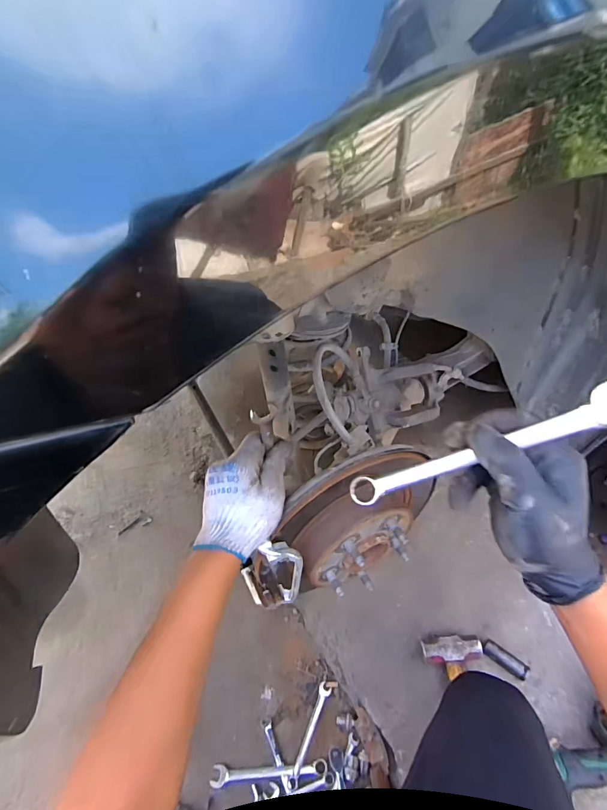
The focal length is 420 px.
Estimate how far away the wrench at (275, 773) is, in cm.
79.2
